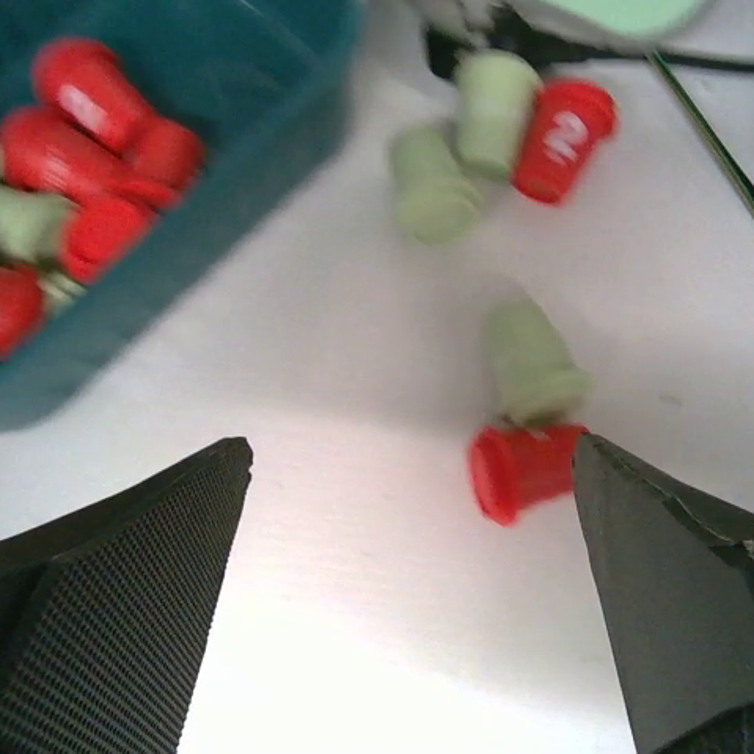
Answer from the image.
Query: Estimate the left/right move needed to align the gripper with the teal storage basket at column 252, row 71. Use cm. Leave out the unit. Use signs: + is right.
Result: -6.7
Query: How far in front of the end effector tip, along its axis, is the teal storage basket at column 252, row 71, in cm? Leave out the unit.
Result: 20.4
